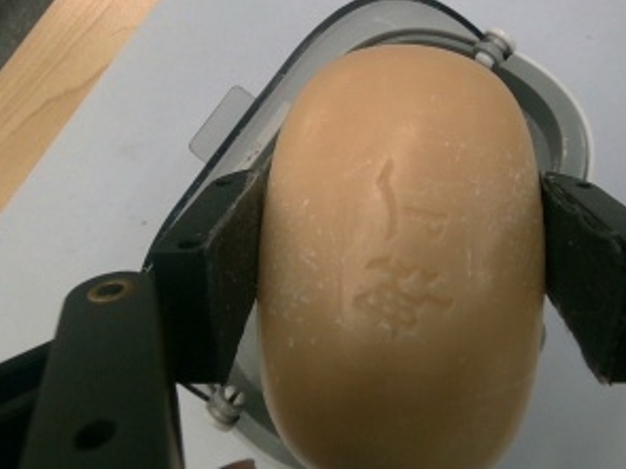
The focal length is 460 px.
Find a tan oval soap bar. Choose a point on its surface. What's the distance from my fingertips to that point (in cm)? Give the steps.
Where the fingertips would meet: pixel (389, 194), depth ≈ 10.8 cm
Tan oval soap bar: pixel (402, 245), depth ≈ 8.2 cm
Ahead = object depth − fingertip depth = 8.2 − 10.8 = -2.6 cm
Right of the fingertips ≈ 0.1 cm
Down from the fingertips ≈ 1.0 cm
Straight-line distance = √(ahead² + right² + down²) = √((-2.6)² + 0.1² + 1.0²) = 2.8 cm
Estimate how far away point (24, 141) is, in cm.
21.2
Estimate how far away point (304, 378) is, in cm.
8.4
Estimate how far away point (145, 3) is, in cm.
20.8
